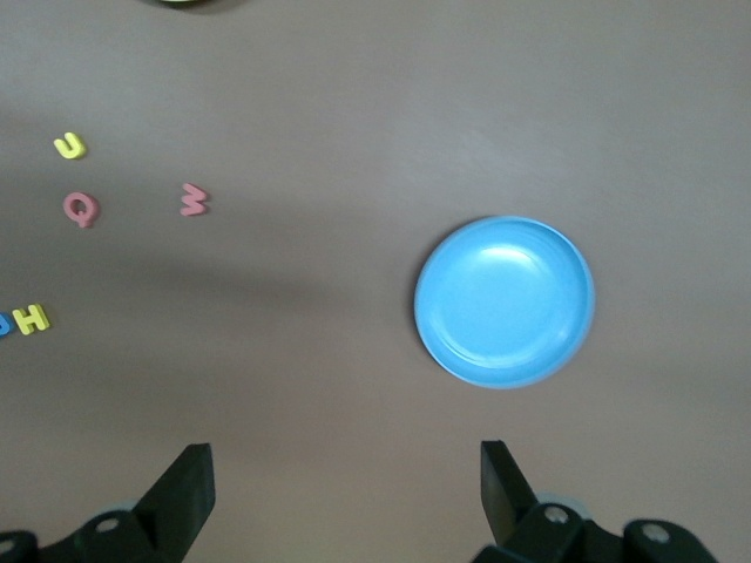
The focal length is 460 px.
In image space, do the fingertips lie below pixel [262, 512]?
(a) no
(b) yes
(a) no
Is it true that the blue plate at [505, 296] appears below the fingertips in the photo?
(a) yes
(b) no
(b) no
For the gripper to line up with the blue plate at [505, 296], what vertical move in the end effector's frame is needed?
0.3 centimetres up
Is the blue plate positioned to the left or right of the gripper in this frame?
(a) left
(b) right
(b) right
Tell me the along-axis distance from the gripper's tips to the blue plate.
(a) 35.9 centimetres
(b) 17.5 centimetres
(a) 35.9 centimetres
